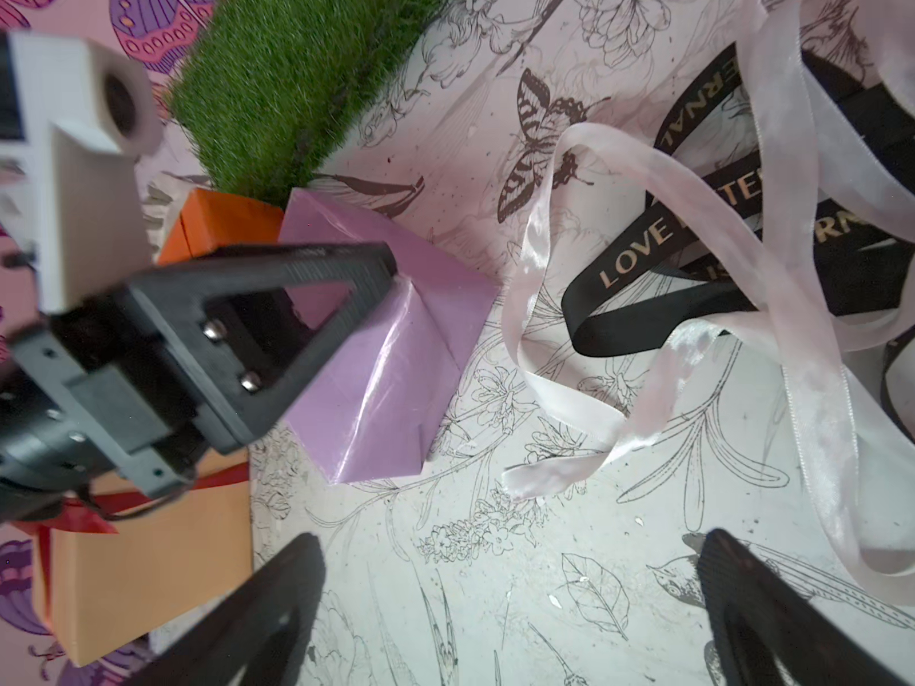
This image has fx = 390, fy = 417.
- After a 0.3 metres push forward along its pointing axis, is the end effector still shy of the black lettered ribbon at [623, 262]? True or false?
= false
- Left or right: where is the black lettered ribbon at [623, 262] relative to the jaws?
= right
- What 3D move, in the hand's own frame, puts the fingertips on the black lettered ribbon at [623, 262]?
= right: 0.055 metres, up: 0.034 metres, forward: 0.123 metres
